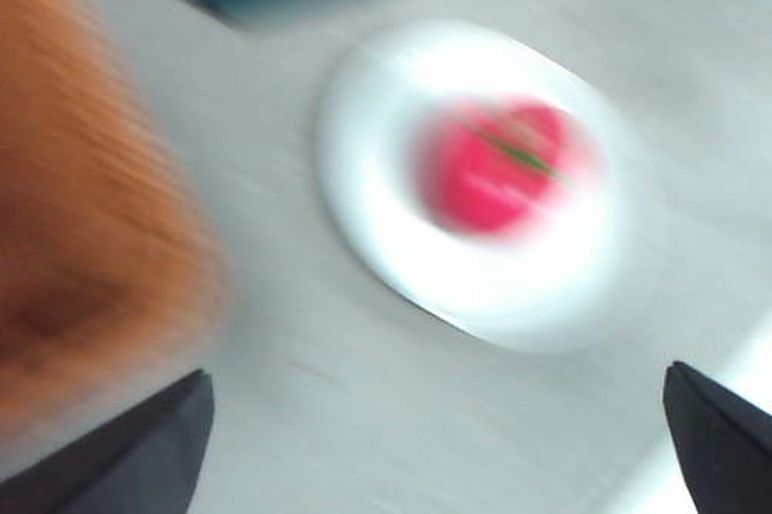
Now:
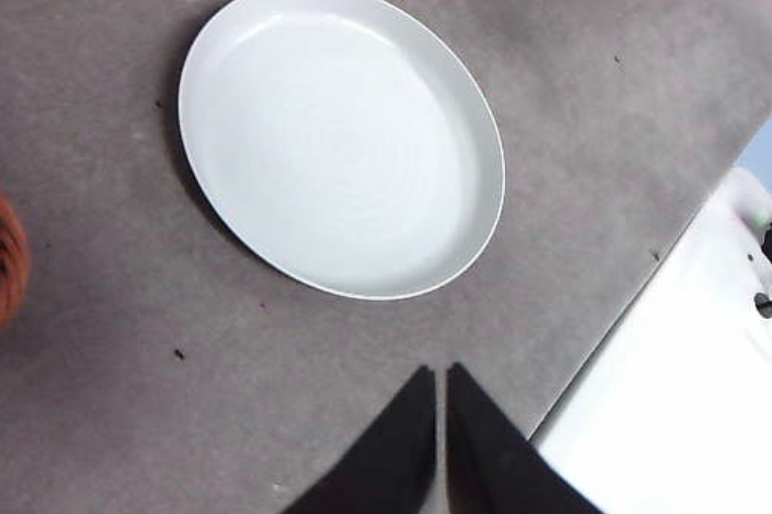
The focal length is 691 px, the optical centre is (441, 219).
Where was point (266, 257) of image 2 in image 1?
[402, 289]
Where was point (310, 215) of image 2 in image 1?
[443, 251]
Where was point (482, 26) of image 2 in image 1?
[617, 72]
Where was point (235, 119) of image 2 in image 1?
[381, 156]
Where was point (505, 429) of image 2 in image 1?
on the gripper
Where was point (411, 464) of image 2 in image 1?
on the gripper
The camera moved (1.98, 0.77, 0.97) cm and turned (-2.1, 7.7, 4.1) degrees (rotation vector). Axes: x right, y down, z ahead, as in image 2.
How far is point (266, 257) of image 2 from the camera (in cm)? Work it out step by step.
In image 1: (402, 289)
Lens distortion: small
Corrected for the turn = (402, 289) rotated by (2.1, -7.7, -4.1) degrees = (312, 270)
Parallax in x = 312 - 266 = 46 px
Pixels from centre = 312 - 441 = -129 px
Depth = (focal length * move right - pixels from centre * move ahead) / parallax = (691 * 1.98 - (-129) * 0.97) / 46 = (1368.18 - (-125.13)) / 46 = 1493.31 / 46 = 32.5 cm
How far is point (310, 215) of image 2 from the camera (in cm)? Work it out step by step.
In image 1: (443, 251)
Lens distortion: small
Corrected for the turn = (443, 251) rotated by (2.1, -7.7, -4.1) degrees = (351, 229)
Parallax in x = 351 - 310 = 41 px
Pixels from centre = 351 - 441 = -90 px
Depth = (focal length * move right - pixels from centre * move ahead) / parallax = (691 * 1.98 - (-90) * 0.97) / 41 = (1368.18 - (-87.3)) / 41 = 1455.48 / 41 = 35.5 cm
